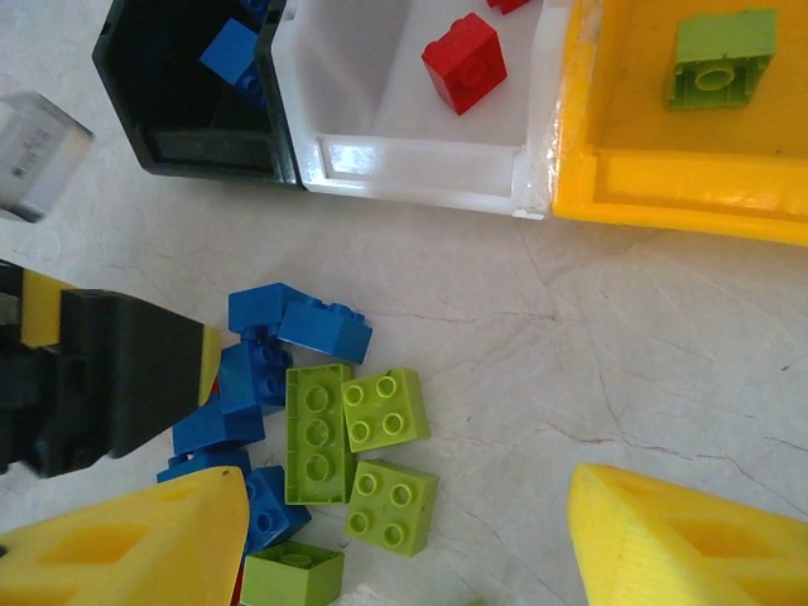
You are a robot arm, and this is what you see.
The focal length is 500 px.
> If the red lego at pixel (463, 62) slid steadily leftward across the picture while the lime green lego at pixel (725, 51) stayed put, would their side-to-side gap shrink at first?
no
> Imagine showing someone this image flipped left-to-right; which object would they see farther left, the lime green lego at pixel (725, 51) or the red lego at pixel (463, 62)?
the lime green lego
> Moving the orange-yellow container at pixel (716, 171) the least distance sideways to touch a side border, which border, right or left, would it touch?
right
> If arms enter from the left and right edges of the photo and the nearer arm always does the grasp, should the left arm take the orange-yellow container at pixel (716, 171)?
no
